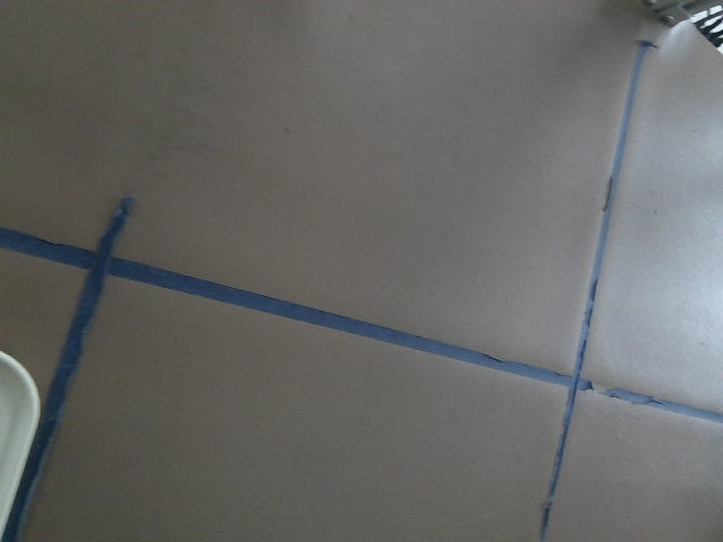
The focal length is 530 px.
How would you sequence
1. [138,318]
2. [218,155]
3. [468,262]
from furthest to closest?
[468,262]
[218,155]
[138,318]

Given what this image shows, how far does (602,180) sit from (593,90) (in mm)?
82

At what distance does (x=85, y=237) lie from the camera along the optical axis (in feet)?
0.91

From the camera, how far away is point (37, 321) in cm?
26.8

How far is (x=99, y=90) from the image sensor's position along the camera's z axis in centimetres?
28.0

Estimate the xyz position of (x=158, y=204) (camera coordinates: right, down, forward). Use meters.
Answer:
(-0.115, -0.039, 0.296)

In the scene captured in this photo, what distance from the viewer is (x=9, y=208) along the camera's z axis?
0.855 ft

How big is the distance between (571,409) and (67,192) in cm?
42.9

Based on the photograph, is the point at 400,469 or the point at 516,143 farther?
the point at 516,143

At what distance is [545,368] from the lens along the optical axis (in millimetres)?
456

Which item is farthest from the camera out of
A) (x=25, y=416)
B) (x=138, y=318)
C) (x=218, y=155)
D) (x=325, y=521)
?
(x=325, y=521)

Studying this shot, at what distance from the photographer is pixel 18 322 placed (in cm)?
26.4

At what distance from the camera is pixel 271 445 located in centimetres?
33.2

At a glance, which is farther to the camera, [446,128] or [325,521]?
[446,128]

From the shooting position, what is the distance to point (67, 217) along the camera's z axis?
0.898 feet

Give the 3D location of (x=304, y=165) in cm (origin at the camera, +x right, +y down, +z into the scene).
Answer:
(-3.7, -7.0, 34.0)

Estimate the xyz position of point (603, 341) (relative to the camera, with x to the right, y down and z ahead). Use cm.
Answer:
(22.8, 6.4, 49.5)

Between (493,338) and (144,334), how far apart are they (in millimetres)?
264

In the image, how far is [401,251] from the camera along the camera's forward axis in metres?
0.38

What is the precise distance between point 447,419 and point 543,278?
0.15 m

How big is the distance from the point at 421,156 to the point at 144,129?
0.19 m

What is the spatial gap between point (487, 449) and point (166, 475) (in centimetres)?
24.7

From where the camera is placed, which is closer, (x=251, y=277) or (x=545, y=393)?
(x=251, y=277)
